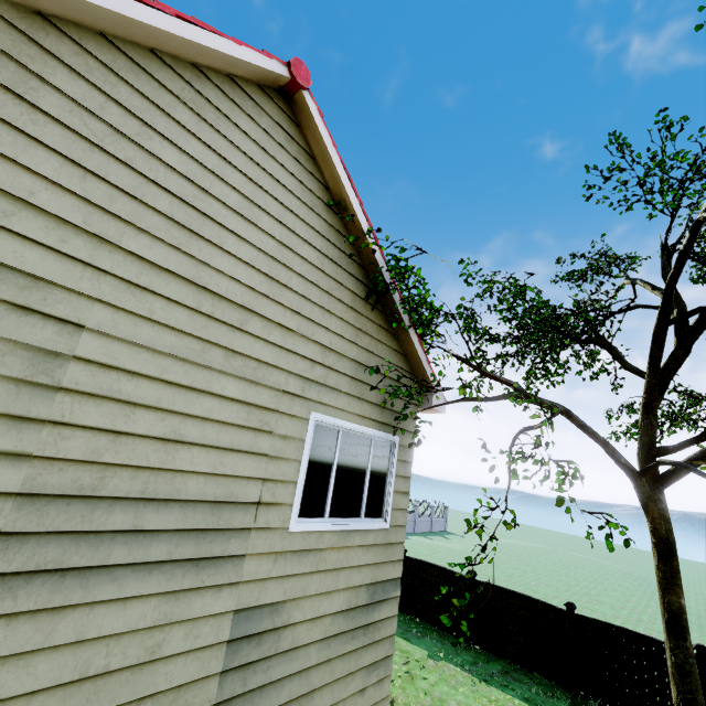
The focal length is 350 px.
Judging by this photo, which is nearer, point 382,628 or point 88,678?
point 88,678

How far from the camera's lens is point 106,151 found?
9.98ft

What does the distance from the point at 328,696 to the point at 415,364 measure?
4.64 meters

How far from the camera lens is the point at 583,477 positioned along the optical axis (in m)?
4.16

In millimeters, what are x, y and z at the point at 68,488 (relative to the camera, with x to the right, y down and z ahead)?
(-2131, 1014, 2648)

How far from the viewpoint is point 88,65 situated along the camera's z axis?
9.82 ft

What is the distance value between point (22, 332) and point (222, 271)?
172cm

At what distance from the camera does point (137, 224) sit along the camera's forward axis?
3158mm

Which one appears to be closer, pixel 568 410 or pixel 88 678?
pixel 88 678

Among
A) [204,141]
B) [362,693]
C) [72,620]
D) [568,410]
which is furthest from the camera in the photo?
[568,410]

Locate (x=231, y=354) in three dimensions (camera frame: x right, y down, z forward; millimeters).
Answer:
(-1294, 18, 3748)

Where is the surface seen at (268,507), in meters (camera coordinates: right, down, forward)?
(-0.94, 1.72, 3.92)

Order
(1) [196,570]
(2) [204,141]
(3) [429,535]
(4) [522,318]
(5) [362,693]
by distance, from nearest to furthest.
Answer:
(1) [196,570] < (2) [204,141] < (5) [362,693] < (4) [522,318] < (3) [429,535]

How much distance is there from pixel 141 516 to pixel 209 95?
4255 millimetres

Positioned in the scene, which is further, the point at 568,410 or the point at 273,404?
the point at 568,410

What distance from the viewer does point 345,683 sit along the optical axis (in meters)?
4.52

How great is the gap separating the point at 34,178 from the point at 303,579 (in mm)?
4656

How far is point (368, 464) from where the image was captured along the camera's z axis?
529 centimetres

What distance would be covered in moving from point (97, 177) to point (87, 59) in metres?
1.02

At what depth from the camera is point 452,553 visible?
25.8m

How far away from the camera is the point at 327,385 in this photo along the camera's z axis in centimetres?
476

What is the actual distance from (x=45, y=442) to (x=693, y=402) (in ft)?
41.5

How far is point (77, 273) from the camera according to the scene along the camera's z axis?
281 cm
